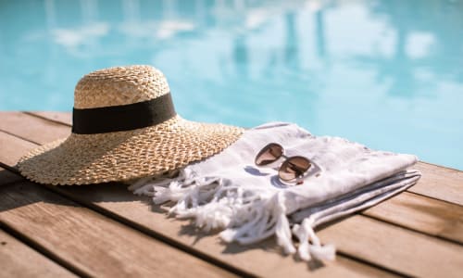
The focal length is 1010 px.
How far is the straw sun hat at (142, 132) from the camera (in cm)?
171.7
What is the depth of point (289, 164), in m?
1.603
